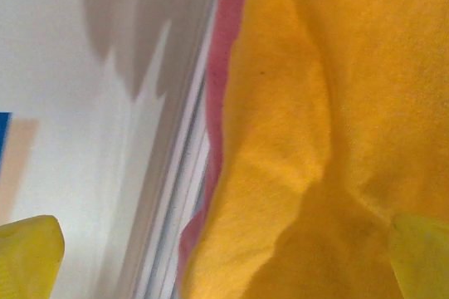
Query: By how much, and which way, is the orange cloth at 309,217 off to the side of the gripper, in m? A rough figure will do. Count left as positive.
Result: -0.04
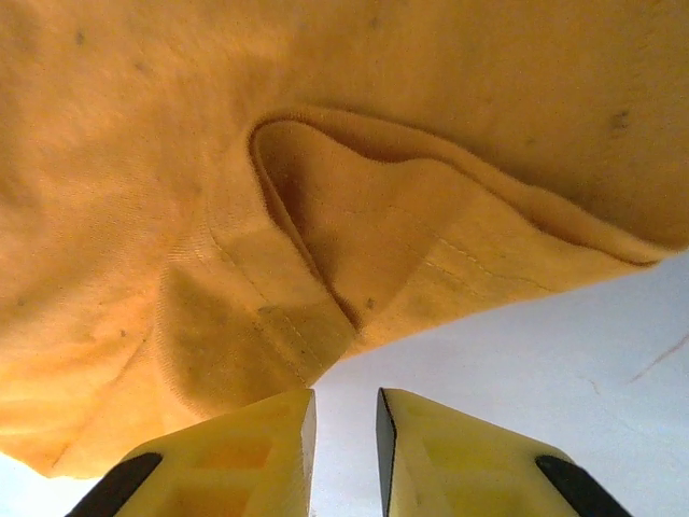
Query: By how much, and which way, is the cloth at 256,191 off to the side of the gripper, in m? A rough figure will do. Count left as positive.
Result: 0.02
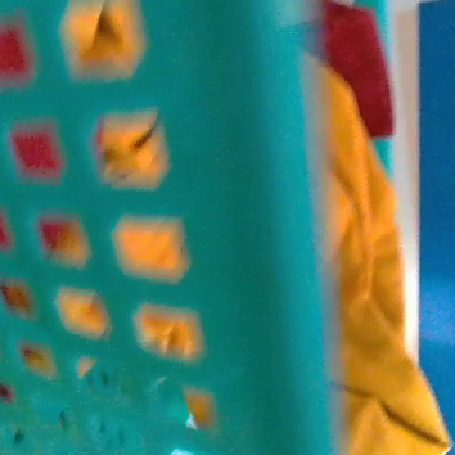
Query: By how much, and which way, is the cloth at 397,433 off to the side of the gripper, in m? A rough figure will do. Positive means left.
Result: -0.08
